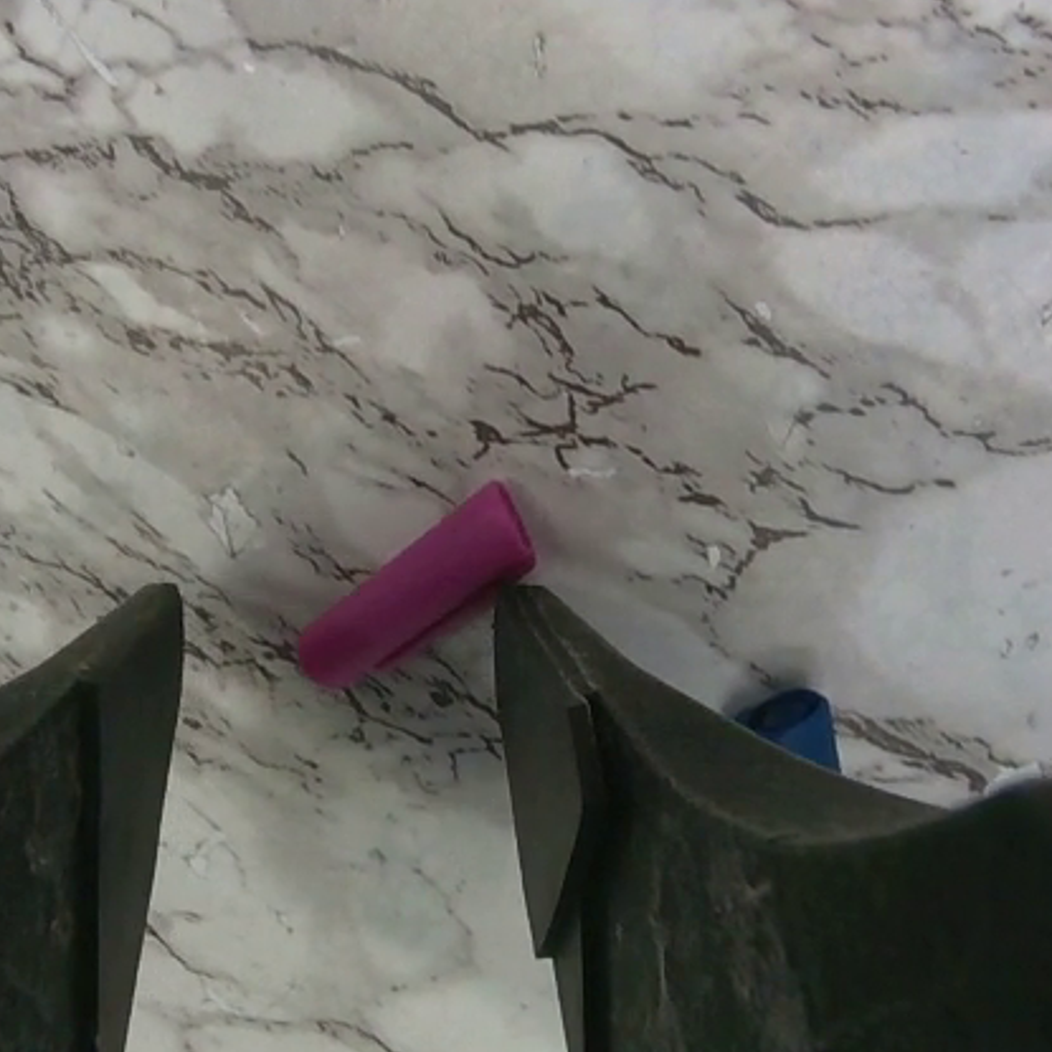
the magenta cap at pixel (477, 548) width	13 millimetres
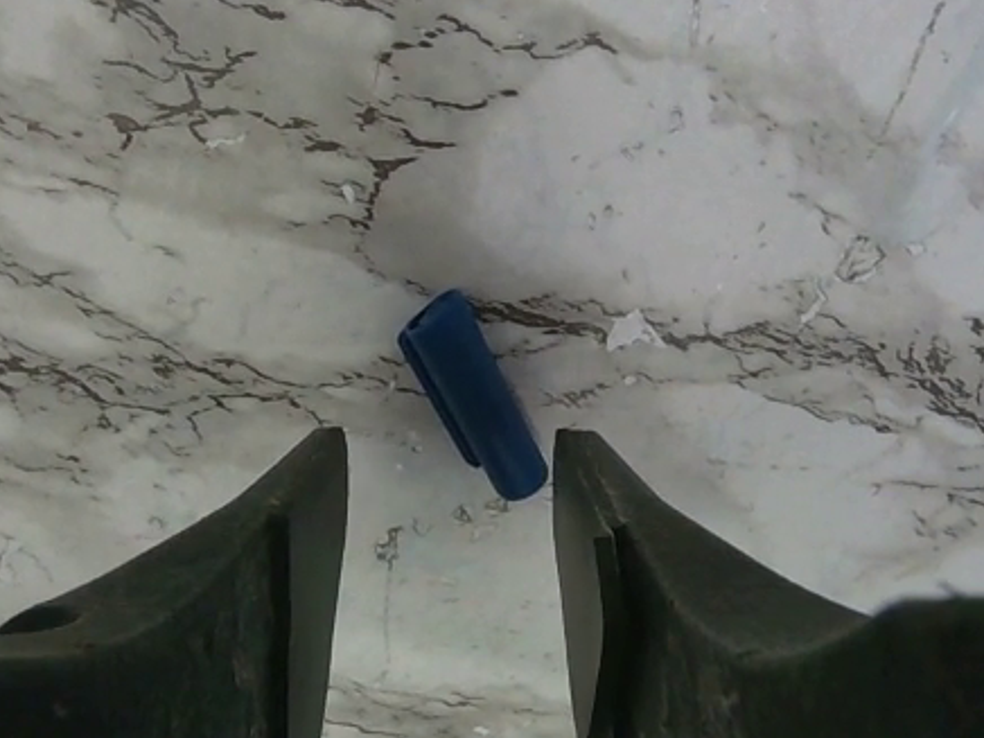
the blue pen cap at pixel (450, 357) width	13 millimetres
